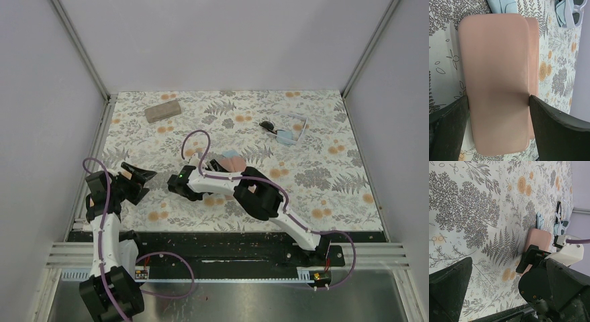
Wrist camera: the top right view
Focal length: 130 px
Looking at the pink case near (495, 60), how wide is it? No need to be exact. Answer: About 8 cm
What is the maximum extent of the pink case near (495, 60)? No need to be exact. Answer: About 15 cm
